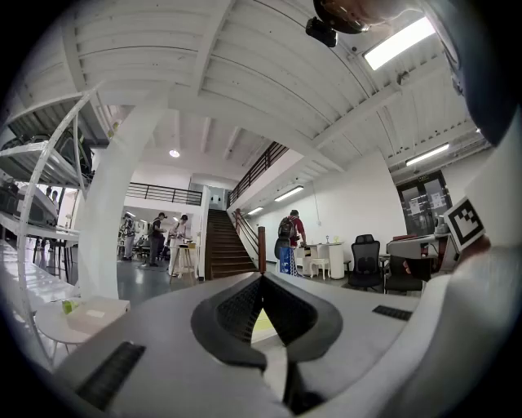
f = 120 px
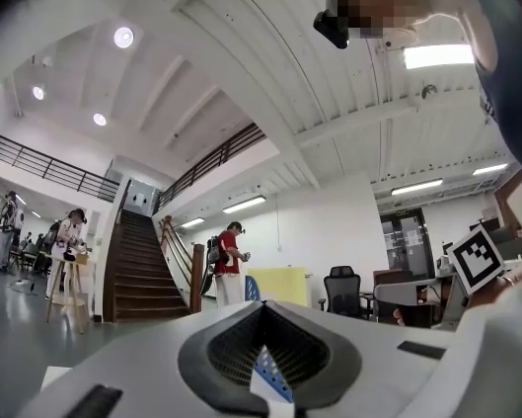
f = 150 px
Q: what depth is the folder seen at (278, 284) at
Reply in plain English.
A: I'd say 0.34 meters.
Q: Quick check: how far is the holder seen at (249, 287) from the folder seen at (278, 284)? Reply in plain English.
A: About 0.15 meters.
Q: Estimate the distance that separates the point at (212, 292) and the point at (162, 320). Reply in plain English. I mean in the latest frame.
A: That's roughly 2.28 meters.
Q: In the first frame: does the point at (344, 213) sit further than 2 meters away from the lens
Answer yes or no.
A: yes
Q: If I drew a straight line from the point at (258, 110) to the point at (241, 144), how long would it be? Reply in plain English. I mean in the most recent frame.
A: I get 1.62 meters.
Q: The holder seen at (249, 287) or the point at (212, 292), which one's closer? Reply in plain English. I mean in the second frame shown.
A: Looks like the holder seen at (249, 287).
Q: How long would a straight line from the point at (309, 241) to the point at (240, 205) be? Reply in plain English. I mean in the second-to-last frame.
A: I get 2.98 meters.
